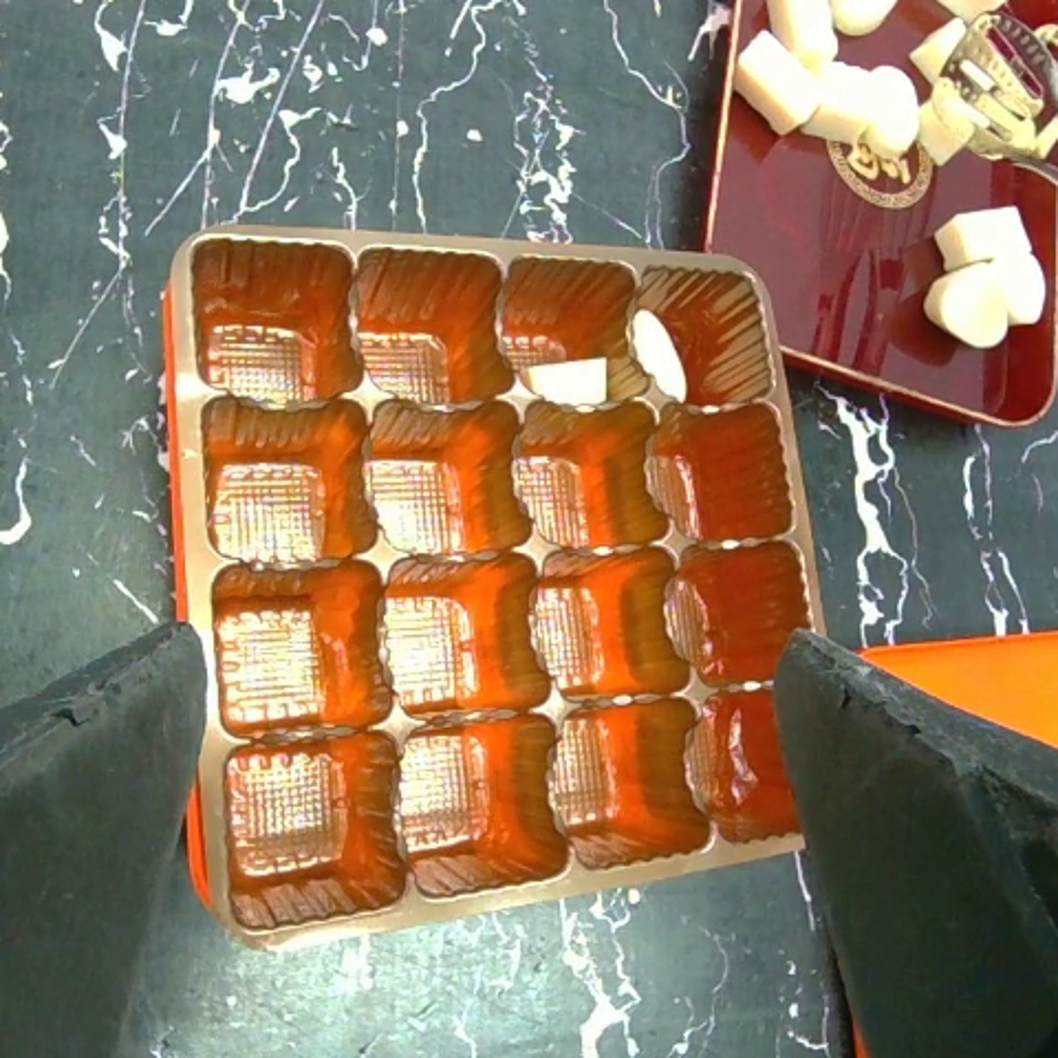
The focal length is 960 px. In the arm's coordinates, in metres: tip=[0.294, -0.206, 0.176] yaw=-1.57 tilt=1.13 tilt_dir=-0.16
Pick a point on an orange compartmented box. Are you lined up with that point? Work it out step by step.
Orange compartmented box: pixel (497, 585)
Going straight down, the gripper lands at: (337, 698)
Offset right in the image: about 0.045 m
Offset up in the image: about 0.035 m
Image right, in the arm's axes = (cos(yaw), sin(yaw)) = (cos(-1.57), sin(-1.57)) = (0.001, -1.000)
Image up, in the arm's axes = (-sin(yaw), cos(yaw)) = (1.000, 0.001)
Move = offset right * image right + offset up * image up = 0.045 * (0.001, -1.000) + 0.035 * (1.000, 0.001) = (0.035, -0.045) m
Goal = tip + move = (0.294, -0.206) + (0.035, -0.045) = (0.329, -0.251) m
Distance to move = sqrt(0.035^2 + (-0.045)^2) = 0.057 m
Lined up (within 0.02 m)? 0.057 >= 0.02, so no
